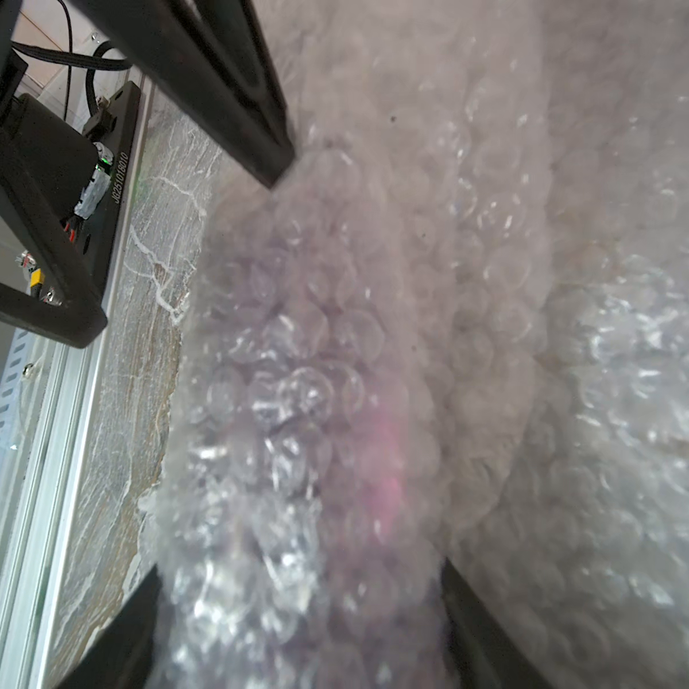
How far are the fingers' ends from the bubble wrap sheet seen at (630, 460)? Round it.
0.08 metres
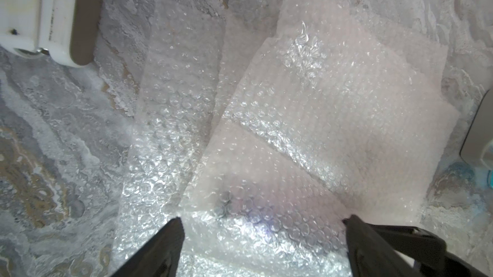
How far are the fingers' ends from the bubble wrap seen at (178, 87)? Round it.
0.13 metres
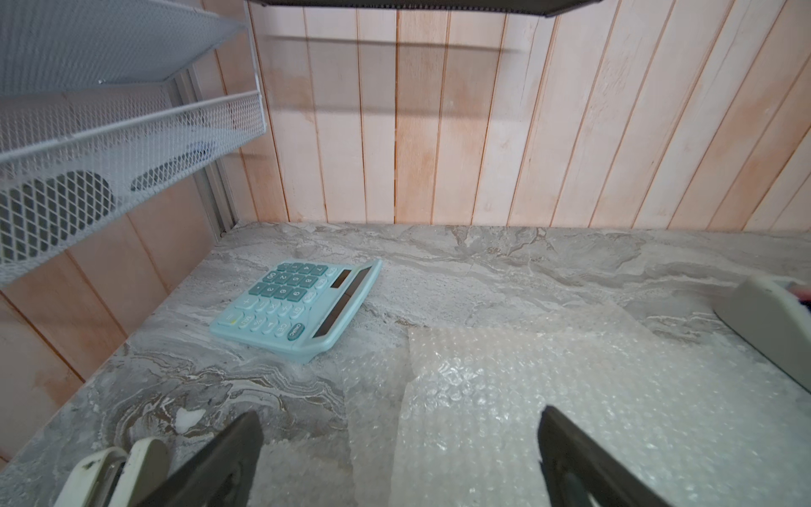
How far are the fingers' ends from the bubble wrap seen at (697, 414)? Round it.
0.27 metres
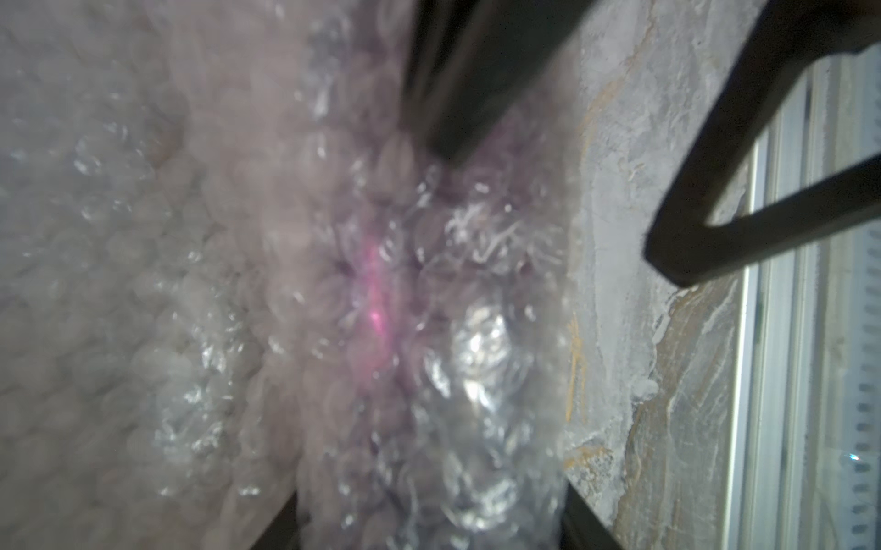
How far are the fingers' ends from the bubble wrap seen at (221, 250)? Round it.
0.08 metres
